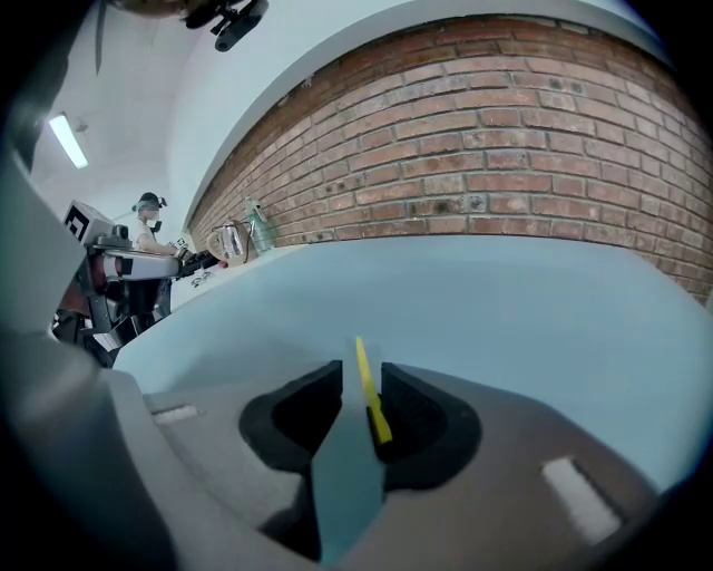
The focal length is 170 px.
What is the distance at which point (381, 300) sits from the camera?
0.225 meters

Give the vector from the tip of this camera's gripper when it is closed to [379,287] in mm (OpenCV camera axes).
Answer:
(39, -47, 156)

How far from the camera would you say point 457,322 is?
15.7cm

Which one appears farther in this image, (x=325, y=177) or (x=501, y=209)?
(x=325, y=177)

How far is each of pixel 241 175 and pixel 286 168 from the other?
472mm

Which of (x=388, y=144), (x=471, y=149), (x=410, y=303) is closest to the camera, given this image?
(x=410, y=303)

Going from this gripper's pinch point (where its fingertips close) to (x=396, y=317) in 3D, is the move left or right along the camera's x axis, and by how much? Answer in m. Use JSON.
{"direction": "right", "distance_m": 0.049}

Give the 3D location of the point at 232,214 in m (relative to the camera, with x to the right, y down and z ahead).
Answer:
(-0.972, -0.526, 1.071)

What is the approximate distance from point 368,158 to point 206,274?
30.81 inches

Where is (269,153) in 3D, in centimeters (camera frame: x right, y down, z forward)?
(-43.3, -62.7, 64.2)

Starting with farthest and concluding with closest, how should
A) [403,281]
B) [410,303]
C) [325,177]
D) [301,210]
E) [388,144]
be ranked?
[301,210] → [325,177] → [388,144] → [403,281] → [410,303]

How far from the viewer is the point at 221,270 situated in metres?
0.675

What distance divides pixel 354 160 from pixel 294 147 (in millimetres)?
308

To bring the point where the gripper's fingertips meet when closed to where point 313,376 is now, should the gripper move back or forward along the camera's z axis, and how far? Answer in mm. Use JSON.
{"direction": "back", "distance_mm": 22}

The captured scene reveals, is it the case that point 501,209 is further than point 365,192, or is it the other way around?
point 365,192

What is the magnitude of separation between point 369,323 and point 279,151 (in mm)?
857

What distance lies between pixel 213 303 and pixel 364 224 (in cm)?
51.8

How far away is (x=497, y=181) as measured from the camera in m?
0.322

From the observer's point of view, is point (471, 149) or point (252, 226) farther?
point (252, 226)

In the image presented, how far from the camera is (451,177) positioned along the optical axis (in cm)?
38.0

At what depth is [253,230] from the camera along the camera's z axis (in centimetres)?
74.1

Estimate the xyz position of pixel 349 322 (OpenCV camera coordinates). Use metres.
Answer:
(-0.011, 0.045, 0.189)

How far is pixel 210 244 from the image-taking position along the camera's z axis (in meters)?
0.600

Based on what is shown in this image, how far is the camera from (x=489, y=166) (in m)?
0.316

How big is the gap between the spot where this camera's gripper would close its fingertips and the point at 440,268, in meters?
0.242

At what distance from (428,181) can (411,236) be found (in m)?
0.174

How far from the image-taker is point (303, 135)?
0.522 meters
